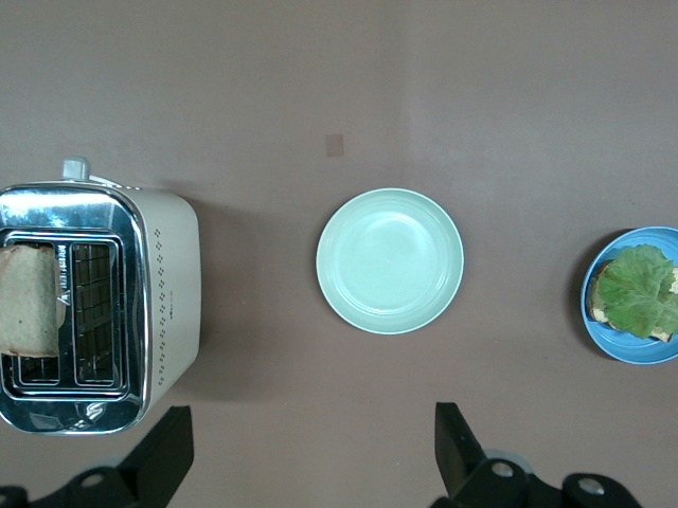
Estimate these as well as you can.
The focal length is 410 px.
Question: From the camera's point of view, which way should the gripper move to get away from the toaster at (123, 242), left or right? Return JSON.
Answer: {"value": "right"}

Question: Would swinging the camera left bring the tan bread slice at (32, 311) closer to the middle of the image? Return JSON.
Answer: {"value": "yes"}

